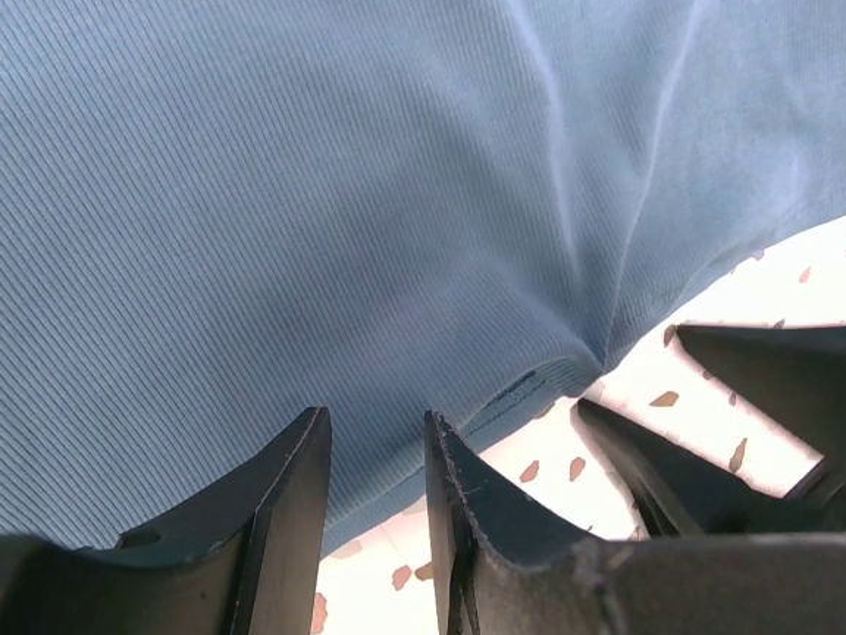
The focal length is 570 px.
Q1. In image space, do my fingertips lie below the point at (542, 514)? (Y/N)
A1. N

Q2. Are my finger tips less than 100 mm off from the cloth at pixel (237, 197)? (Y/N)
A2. Y

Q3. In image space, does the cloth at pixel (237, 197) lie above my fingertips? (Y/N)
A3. Y

